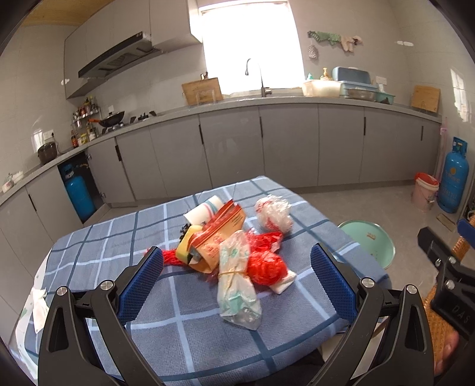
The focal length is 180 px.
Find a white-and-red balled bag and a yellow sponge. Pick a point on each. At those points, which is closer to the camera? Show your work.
White-and-red balled bag: pixel (273, 214), depth ≈ 38.3 cm
Yellow sponge: pixel (183, 245), depth ≈ 31.1 cm
Depths: 31.1 < 38.3
Closer: yellow sponge
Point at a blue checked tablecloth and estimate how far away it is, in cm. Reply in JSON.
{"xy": [184, 324], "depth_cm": 23.3}
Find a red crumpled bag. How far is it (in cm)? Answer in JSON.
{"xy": [267, 267], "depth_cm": 26.5}
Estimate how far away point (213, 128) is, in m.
1.241
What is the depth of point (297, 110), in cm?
111.8
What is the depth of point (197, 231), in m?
0.332
